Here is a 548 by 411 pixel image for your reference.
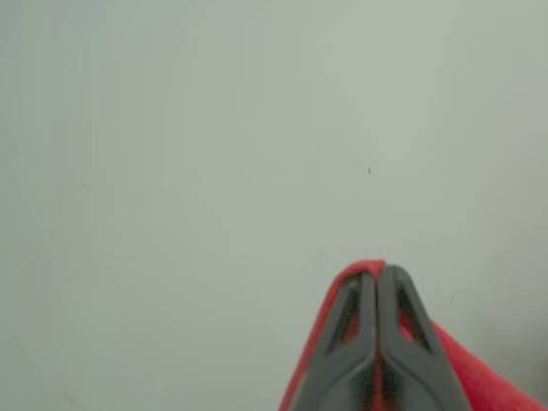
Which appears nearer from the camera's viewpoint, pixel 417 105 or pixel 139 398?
pixel 139 398

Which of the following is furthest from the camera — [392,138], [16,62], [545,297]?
[545,297]

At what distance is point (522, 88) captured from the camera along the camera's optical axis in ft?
2.555

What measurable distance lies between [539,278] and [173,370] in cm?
72.8

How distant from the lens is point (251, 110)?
1.959 ft

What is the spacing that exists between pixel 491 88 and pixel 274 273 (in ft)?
1.552

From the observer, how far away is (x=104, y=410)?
57.3cm

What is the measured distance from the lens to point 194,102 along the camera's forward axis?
568 mm

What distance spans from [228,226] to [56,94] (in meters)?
0.225

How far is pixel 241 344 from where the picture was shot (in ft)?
2.086

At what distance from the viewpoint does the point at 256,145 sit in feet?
1.986

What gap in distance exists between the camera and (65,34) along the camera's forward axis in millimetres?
511

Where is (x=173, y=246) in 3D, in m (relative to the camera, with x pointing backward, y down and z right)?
(-0.582, 0.050, -0.115)

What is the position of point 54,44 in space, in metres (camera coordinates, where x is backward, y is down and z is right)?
(-0.508, -0.154, -0.208)

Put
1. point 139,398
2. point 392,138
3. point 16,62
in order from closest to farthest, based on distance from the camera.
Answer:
point 16,62 < point 139,398 < point 392,138

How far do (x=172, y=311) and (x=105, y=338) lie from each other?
76 millimetres

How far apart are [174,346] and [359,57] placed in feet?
1.456

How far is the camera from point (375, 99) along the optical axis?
66.4 centimetres

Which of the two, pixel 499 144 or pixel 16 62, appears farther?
pixel 499 144

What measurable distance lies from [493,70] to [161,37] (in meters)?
0.518

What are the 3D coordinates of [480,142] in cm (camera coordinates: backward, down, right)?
(-75.9, -10.8, 34.4)

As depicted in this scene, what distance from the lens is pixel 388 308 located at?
8.9cm

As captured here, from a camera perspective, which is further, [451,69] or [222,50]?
[451,69]
